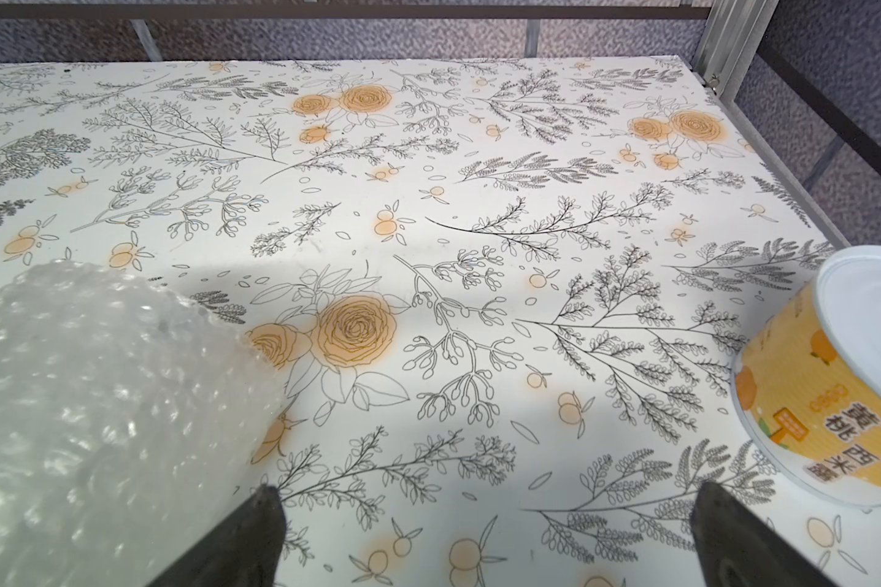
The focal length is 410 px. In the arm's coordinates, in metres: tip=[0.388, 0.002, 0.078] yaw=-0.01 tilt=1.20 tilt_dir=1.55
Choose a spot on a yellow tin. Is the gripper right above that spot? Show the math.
Yellow tin: pixel (848, 411)
Going straight down, the gripper lands at: (480, 563)
Offset right in the image ≈ 0.122 m
Offset up in the image ≈ 0.035 m
Image right, in the arm's axes = (cos(yaw), sin(yaw)) = (cos(-0.01), sin(-0.01)) = (1.000, -0.010)
Image up, in the arm's axes = (-sin(yaw), cos(yaw)) = (0.010, 1.000)
Move = offset right × image right + offset up × image up = 0.122 × (1.000, -0.010) + 0.035 × (0.010, 1.000) = (0.122, 0.034) m
Target = tip + move = (0.388, 0.002) + (0.122, 0.034) = (0.510, 0.036) m
Distance to move = √(0.122² + 0.034²) = 0.127 m
Lined up (within 0.02 m)? 0.127 ≥ 0.02, so no
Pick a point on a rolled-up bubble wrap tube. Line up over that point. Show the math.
Rolled-up bubble wrap tube: pixel (83, 411)
Going straight down, the gripper lands at: (480, 563)
Offset right in the image ≈ -0.105 m
Offset up in the image ≈ 0.020 m
Image right, in the arm's axes = (cos(yaw), sin(yaw)) = (cos(-0.01), sin(-0.01)) = (1.000, -0.010)
Image up, in the arm's axes = (-sin(yaw), cos(yaw)) = (0.010, 1.000)
Move = offset right × image right + offset up × image up = -0.105 × (1.000, -0.010) + 0.020 × (0.010, 1.000) = (-0.105, 0.021) m
Target = tip + move = (0.388, 0.002) + (-0.105, 0.021) = (0.283, 0.023) m
Distance to move = √((-0.105)² + 0.021²) = 0.107 m
Lined up to begin with (within 0.02 m)? 0.107 ≥ 0.02, so no
